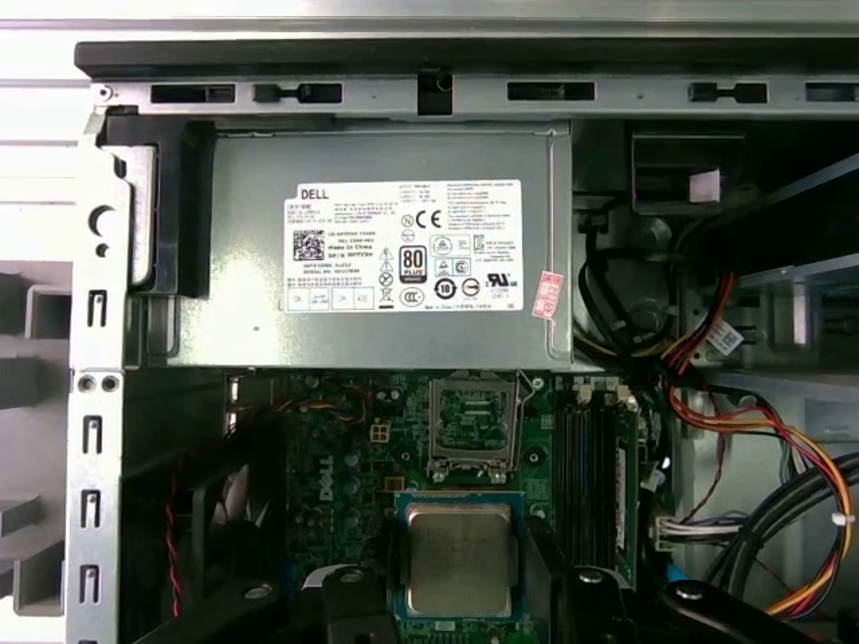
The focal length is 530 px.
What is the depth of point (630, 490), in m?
0.277
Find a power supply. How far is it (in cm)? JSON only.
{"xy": [391, 247], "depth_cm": 17.3}
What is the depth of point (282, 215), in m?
0.174
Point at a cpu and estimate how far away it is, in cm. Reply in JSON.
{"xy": [459, 556], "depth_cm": 14.9}
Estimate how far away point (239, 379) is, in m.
0.289
